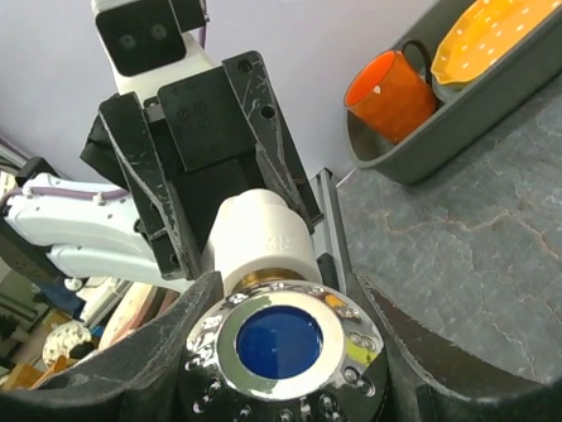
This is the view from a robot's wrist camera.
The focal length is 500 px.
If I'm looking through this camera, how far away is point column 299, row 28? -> 67.9 centimetres
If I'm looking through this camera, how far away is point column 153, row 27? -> 27.1 centimetres
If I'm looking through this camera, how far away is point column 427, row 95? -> 59.4 centimetres
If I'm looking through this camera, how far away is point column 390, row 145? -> 62.9 centimetres
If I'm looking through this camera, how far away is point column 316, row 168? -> 79.7 centimetres
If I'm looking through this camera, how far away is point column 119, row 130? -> 25.4 centimetres
